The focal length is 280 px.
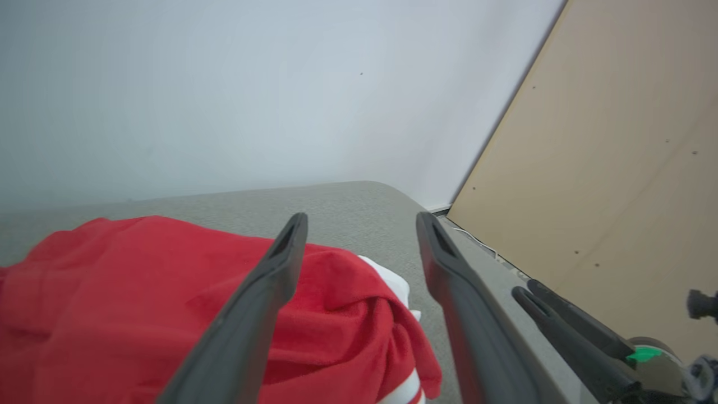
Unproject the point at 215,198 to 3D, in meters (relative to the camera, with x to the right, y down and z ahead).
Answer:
(-0.191, 0.008, 0.371)

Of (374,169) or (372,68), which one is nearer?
(372,68)

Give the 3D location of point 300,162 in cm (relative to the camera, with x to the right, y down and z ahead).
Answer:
(-12.7, -7.1, 63.0)

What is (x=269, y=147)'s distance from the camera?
561 mm

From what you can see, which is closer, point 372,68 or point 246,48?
point 246,48

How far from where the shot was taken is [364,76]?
61.9 centimetres

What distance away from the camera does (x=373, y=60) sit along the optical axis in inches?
23.96

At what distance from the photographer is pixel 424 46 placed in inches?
26.86

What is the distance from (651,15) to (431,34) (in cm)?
61.6

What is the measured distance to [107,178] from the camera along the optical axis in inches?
15.56

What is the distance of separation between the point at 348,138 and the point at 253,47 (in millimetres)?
302

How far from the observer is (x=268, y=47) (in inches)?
18.04

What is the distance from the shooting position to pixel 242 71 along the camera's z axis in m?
0.449

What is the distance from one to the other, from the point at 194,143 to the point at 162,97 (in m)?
0.088

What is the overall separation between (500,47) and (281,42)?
2.494 ft

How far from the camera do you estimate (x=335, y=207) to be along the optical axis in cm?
45.9

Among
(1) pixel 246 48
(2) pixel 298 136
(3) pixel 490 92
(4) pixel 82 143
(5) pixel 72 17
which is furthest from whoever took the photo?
(3) pixel 490 92

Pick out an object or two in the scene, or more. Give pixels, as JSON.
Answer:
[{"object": "tan board", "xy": [617, 140]}, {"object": "red cloth", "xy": [111, 292]}]
